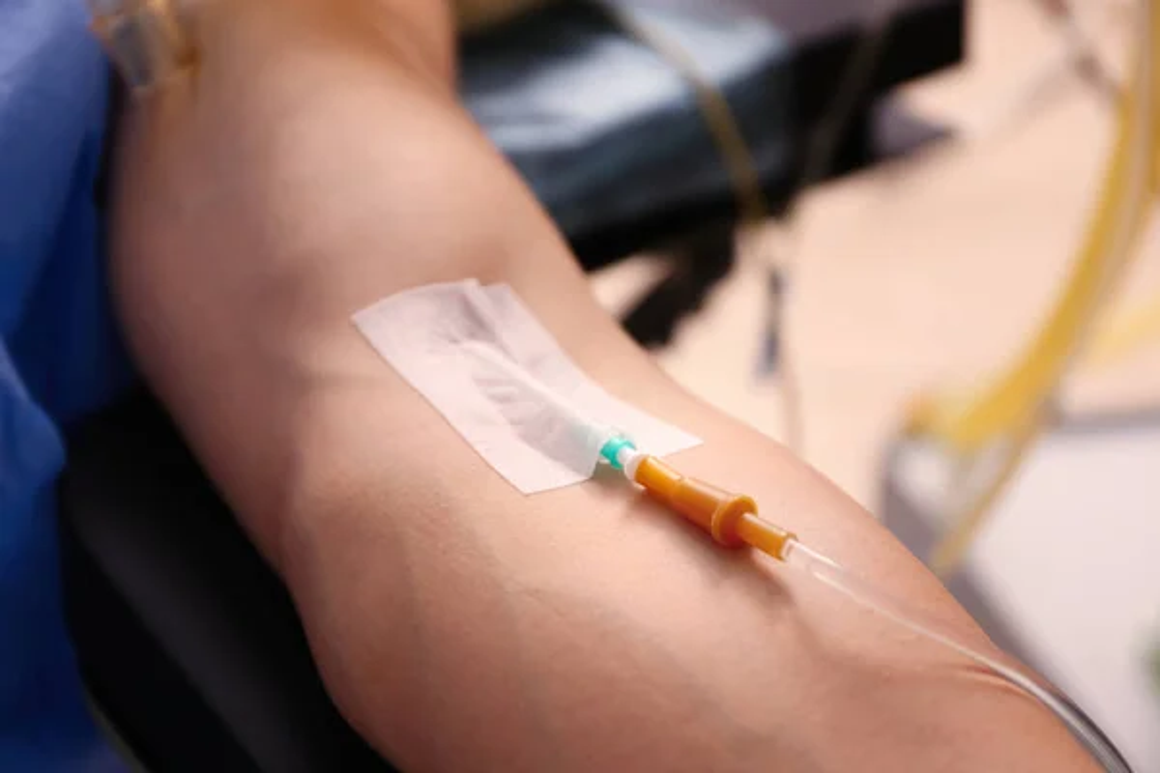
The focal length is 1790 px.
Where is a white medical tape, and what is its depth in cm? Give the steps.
Position in the image: (507, 381)
Opposite edges: (376, 304), (662, 455)
Size in the image = √((662 − 376)² + (455 − 304)²) = 323 px
Actual size ≈ 7.7 cm
Distance from the camera = focal length × actual size / size in the image = 1790 × 7.7 / 323 = 42.7 cm
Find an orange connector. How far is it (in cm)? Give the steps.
Position in the image: (712, 509)
Opposite edges: (637, 466), (783, 547)
Size in the image = √((783 − 637)² + (547 − 466)²) = 167 px
Actual size ≈ 3.5 cm
Distance from the camera = focal length × actual size / size in the image = 1790 × 3.5 / 167 = 37.5 cm
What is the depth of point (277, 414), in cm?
44.2
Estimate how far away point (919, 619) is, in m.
0.376
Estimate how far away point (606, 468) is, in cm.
40.4
